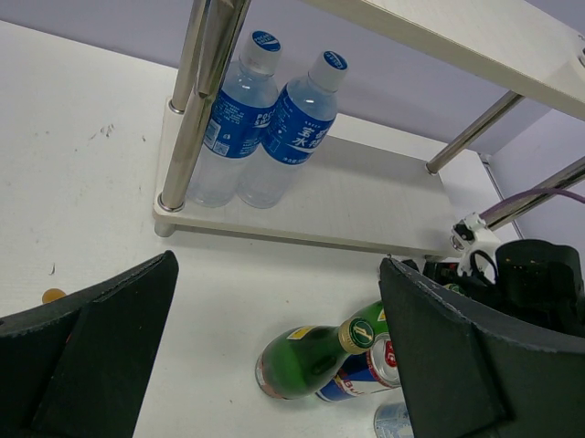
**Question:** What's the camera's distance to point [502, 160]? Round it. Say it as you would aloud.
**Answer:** Ninety-five centimetres

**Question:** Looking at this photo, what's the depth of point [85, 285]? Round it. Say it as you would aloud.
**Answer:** Thirty-nine centimetres

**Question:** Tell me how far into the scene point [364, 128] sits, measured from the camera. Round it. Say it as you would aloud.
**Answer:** Seventy-seven centimetres

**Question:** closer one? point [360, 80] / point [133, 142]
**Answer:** Point [133, 142]

